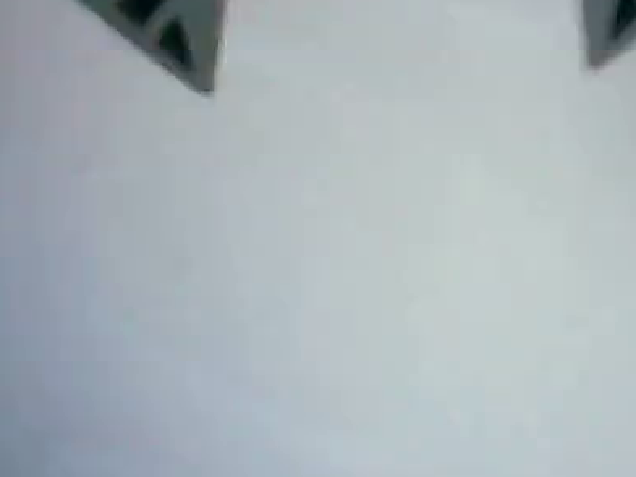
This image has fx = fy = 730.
Q: I want to know how far the white sheet near (330,384) is from the camera. [cm] Round it. Just the number.
A: 19
Q: Between pixel (274,55) and pixel (319,390), which is at greater depth?
A: pixel (274,55)
Q: What's the depth to pixel (515,448)? [cm] Round it. Just the number.
A: 19
Q: Identify the one closer to the camera: pixel (193,369) or pixel (314,96).
A: pixel (193,369)
Q: Find the distance between pixel (373,162) and the camera. [cm] Round it. Just the number.
A: 22
Q: Less than 10 cm between the lens and pixel (96,52)? Write 1 for yes and 0 for no.
A: 0
